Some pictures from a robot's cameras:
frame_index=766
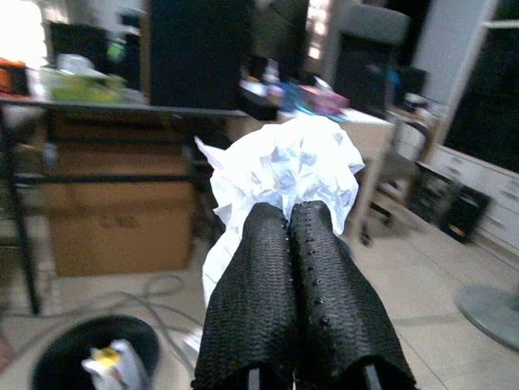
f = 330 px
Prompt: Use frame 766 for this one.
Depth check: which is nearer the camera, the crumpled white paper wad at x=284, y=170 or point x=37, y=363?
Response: The crumpled white paper wad at x=284, y=170.

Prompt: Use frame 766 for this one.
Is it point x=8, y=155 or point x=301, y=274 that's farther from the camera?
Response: Point x=8, y=155.

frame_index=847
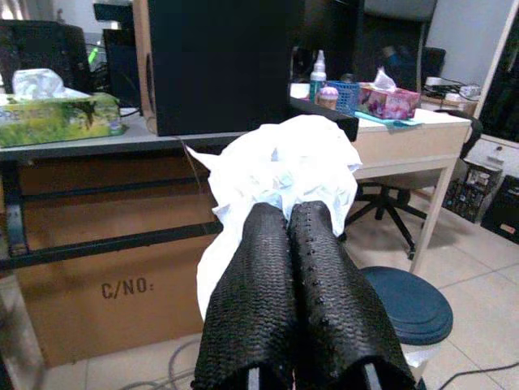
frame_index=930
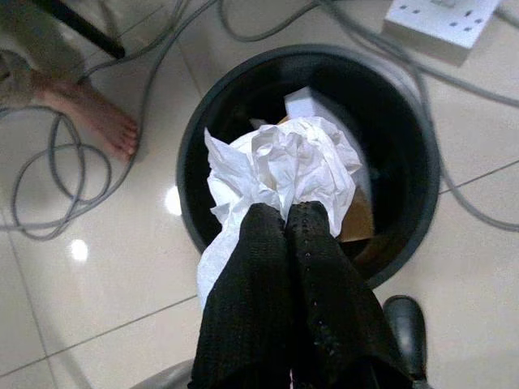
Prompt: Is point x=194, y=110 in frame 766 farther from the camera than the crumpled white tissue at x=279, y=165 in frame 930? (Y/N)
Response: Y.

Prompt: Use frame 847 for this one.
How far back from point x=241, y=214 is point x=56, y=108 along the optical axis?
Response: 0.406 meters.

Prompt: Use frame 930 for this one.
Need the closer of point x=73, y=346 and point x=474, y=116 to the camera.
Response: Point x=474, y=116.

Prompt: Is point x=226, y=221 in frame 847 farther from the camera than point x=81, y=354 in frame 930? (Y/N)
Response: N.

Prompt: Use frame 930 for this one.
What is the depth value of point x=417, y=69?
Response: 0.496 meters.

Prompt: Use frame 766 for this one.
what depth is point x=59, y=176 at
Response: 0.902 meters.

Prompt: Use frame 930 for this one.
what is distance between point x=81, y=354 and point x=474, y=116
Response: 0.802 meters.

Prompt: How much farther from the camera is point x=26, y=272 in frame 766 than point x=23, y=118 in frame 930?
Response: 0.255 meters.

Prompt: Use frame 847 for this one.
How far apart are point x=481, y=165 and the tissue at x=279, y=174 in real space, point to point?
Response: 1.999 meters.

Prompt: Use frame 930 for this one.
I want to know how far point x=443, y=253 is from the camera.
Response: 0.477 meters.

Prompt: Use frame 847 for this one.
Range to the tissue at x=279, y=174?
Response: 0.110 meters.

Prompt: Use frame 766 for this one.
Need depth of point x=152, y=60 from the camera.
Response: 0.841 meters.

